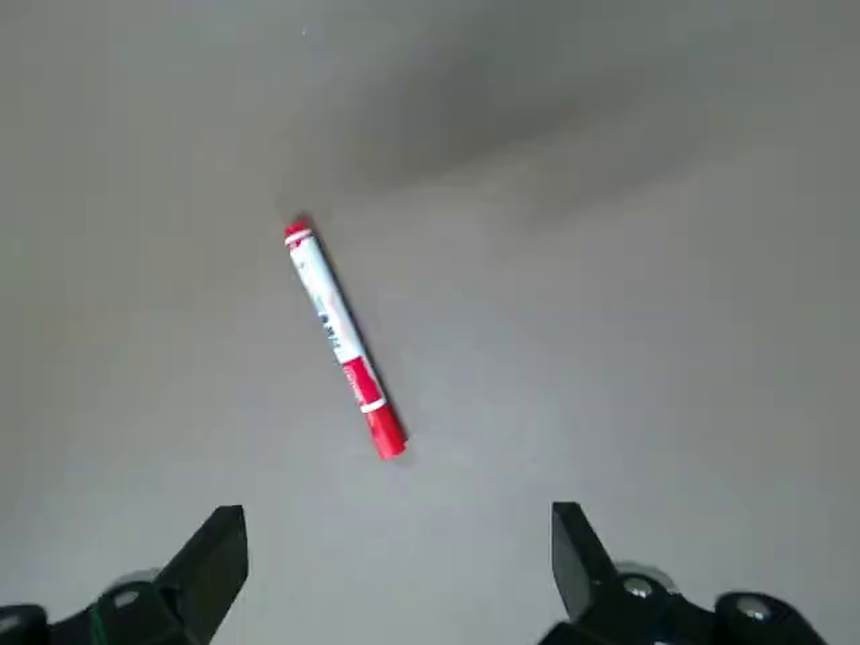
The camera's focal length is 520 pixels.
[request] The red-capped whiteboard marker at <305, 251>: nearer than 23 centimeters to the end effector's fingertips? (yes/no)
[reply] Yes.
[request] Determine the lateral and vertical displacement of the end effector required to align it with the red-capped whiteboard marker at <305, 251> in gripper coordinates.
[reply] Left 6.2 centimeters / up 7.9 centimeters.
